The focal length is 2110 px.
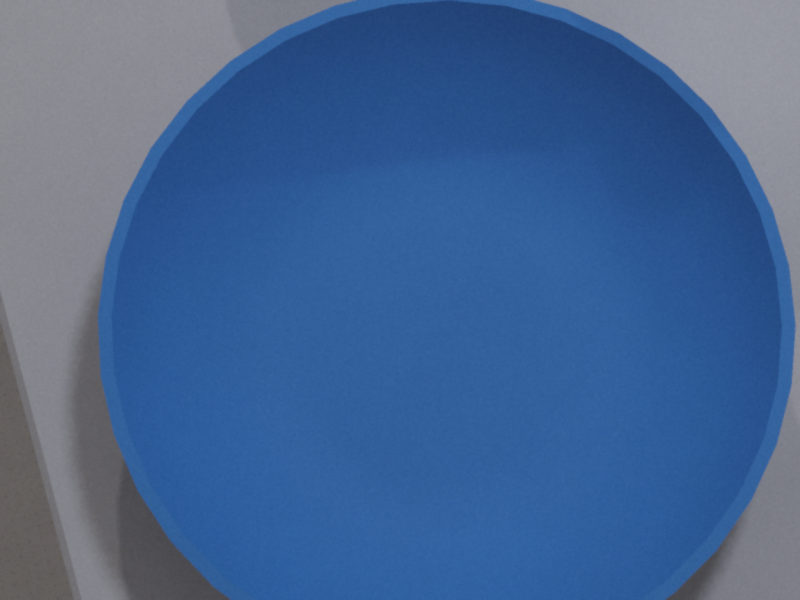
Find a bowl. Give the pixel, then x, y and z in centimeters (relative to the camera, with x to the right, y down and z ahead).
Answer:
(446, 314), at (1.1, 0.3, 48.7)

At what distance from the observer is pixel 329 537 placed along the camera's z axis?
1.547 ft

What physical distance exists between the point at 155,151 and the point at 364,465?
0.086 m

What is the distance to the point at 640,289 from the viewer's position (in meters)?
0.485

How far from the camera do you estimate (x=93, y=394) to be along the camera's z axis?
488mm

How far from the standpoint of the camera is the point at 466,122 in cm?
49.0

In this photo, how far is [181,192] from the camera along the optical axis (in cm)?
47.3

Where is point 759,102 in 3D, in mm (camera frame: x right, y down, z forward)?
(85, -47, 500)

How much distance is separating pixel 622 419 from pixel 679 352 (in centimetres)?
2.0

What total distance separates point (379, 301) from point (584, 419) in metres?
0.054

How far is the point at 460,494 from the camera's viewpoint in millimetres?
479

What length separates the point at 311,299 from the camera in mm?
487

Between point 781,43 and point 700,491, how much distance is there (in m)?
0.114

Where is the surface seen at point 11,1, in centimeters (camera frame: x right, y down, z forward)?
(-9.3, -7.2, 50.6)

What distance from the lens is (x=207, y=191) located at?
1.568 ft
